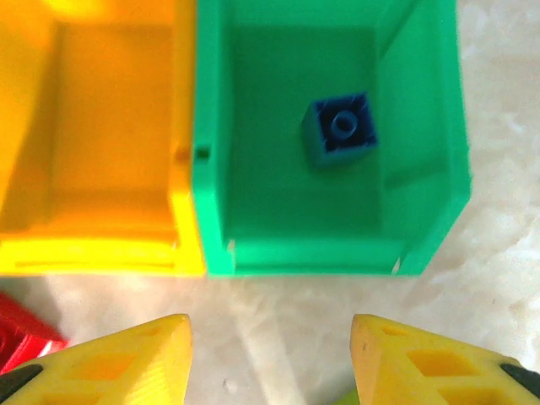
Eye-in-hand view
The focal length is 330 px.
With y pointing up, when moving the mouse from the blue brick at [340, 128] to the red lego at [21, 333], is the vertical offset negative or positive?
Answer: Negative
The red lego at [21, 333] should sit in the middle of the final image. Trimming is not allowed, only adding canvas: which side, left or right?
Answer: Left
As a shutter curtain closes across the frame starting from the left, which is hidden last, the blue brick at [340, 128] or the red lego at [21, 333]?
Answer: The blue brick
